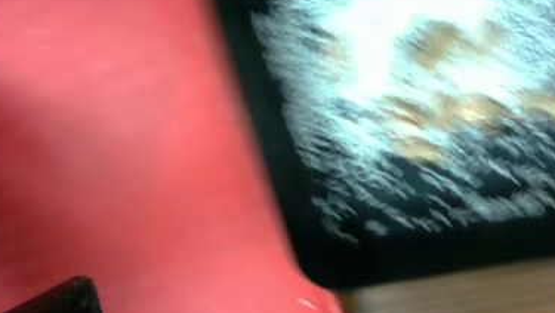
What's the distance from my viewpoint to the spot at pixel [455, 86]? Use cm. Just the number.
23.6
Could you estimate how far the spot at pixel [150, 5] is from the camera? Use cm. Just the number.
28.1
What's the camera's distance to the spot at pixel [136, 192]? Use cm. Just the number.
32.6
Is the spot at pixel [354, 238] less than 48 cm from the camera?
Yes
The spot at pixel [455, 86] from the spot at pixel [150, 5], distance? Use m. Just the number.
0.178
